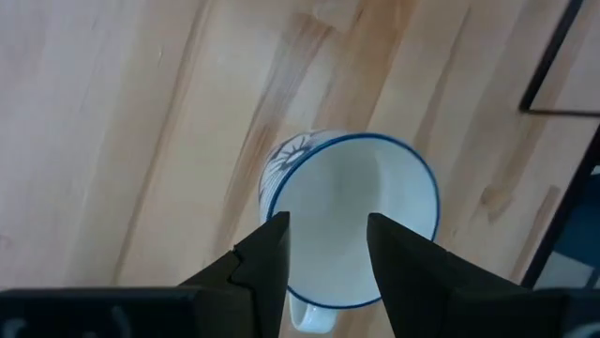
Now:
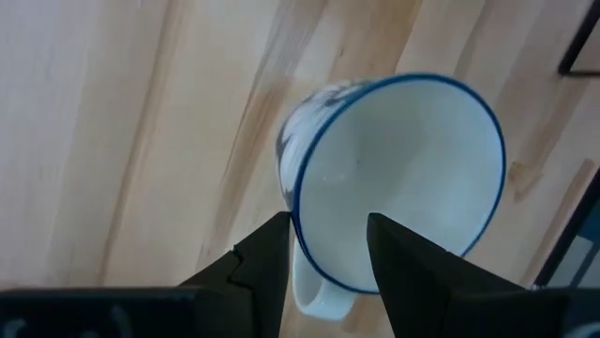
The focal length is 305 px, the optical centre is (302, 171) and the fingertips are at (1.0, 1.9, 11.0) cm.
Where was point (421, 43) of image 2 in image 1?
[397, 86]
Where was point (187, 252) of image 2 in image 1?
[190, 263]
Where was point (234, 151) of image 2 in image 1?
[235, 173]
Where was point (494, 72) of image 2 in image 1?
[462, 110]
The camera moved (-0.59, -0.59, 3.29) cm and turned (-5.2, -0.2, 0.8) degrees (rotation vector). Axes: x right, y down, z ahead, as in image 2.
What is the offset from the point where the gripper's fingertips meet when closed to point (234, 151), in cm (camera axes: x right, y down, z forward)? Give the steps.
In image 1: (235, 173)
Lens distortion: small
With the camera's turn undone = (235, 173) rotated by (5.2, 0.2, -0.8) degrees = (236, 146)
Parallax in y = 146 - 151 = -5 px, too small to triangulate
Depth ~ 20.2 cm
Right of the camera = (x - centre x) * depth / focal length = (234 - 302) * 20.2 / 305 = -4.5 cm
Down from the camera = (y - centre y) * depth / focal length = (151 - 171) * 20.2 / 305 = -1.3 cm
Offset = (right, down, depth) - fingertips = (-4.5, -1.3, 20.2) - (1.0, 1.9, 11.0) = (-5.5, -3.2, 9.2) cm
If I closed now, would that point be between the fingertips? no
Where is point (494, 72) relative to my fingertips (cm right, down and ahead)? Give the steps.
In image 1: (462, 110)
Lens distortion: small
With the camera's turn undone = (462, 110) rotated by (5.2, 0.2, -0.8) degrees = (466, 78)
Parallax in x = 466 - 494 = -28 px
Pixels from centre = 466 - 302 = 164 px
Depth = (focal length * move right - pixels from centre * move ahead) / parallax = (305 * (-0.59) - 164 * 3.29) / (-28) = (-179.95 - 539.56) / (-28) = -719.51 / (-28) = 25.7 cm
Right of the camera = (x - centre x) * depth / focal length = (494 - 302) * 25.7 / 305 = 16.2 cm
Down from the camera = (y - centre y) * depth / focal length = (72 - 171) * 25.7 / 305 = -8.3 cm
Offset = (right, down, depth) - fingertips = (16.2, -8.3, 25.7) - (1.0, 1.9, 11.0) = (15.2, -10.2, 14.7) cm
If I closed now, would that point be between the fingertips? no
